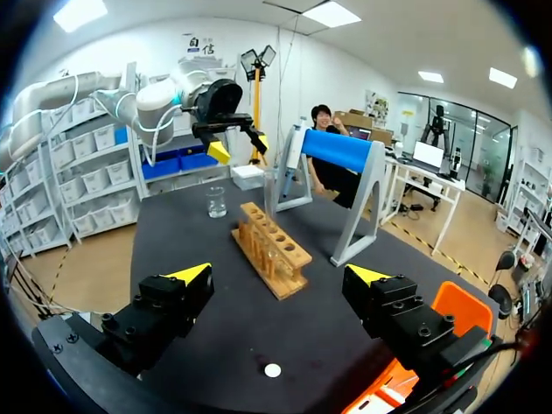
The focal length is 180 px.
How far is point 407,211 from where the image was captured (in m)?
2.059

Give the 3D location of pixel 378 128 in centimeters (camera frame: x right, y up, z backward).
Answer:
(265.4, 203.0, -394.8)

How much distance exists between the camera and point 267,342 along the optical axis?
240 millimetres

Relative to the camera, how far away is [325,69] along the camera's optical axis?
8.589ft

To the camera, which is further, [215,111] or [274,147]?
[274,147]

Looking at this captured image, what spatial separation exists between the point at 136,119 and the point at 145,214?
1.169 ft

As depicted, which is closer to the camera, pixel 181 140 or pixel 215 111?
pixel 215 111

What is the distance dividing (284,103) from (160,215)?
8.673 ft

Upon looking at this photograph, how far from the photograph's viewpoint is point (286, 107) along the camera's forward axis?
260.2 cm

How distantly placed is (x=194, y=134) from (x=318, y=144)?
0.957ft

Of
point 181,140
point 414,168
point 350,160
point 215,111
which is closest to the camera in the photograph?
point 215,111

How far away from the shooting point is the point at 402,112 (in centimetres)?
415.7

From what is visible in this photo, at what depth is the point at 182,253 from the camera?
0.419m

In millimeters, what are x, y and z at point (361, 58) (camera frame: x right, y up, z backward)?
(1890, 3285, -2758)

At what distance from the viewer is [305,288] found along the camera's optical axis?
1.123 ft

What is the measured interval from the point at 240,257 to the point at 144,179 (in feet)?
5.782

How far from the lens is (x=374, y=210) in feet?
1.331

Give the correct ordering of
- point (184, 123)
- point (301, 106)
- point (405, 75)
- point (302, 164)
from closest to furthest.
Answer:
1. point (302, 164)
2. point (184, 123)
3. point (301, 106)
4. point (405, 75)

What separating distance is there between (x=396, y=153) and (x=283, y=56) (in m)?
2.193

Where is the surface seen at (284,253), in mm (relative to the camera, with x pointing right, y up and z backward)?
(15, -81, -316)

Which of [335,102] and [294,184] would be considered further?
[335,102]

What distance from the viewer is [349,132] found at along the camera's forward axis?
86.12 inches

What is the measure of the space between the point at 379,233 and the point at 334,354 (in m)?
0.384
